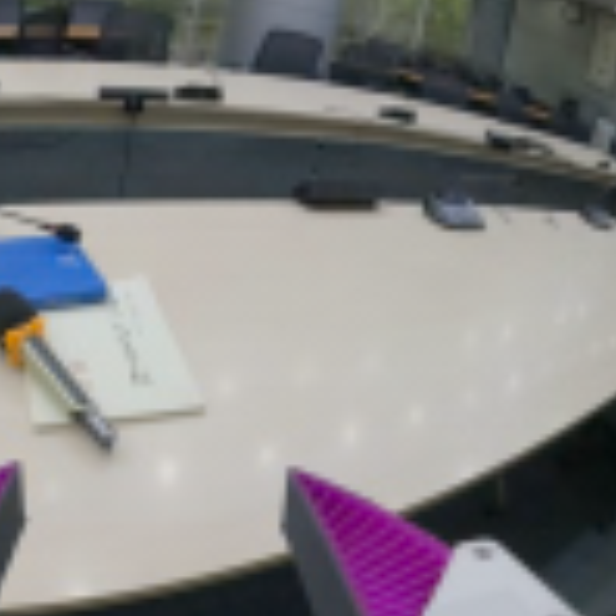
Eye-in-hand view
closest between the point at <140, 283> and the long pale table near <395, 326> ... point at <140, 283>
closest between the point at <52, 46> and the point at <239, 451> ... point at <239, 451>
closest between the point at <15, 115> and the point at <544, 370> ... point at <544, 370>
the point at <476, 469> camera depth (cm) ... 72
